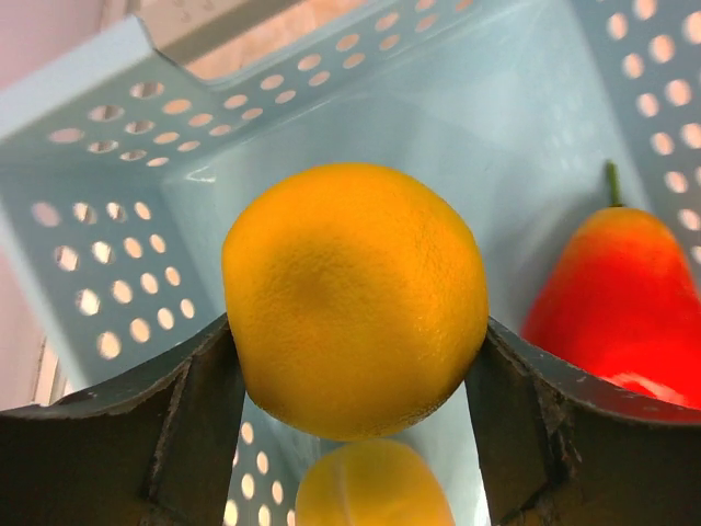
**To find the red fruit at (x=617, y=309) in the image after spotting the smooth yellow ball fruit at (x=374, y=482), should I look right or left?**
Right

**Suppose the smooth yellow ball fruit at (x=374, y=482) and the red fruit at (x=617, y=309) swapped spots. In the image, which side of the red fruit at (x=617, y=309) would the smooth yellow ball fruit at (x=374, y=482) then be on: right or left?**
Right

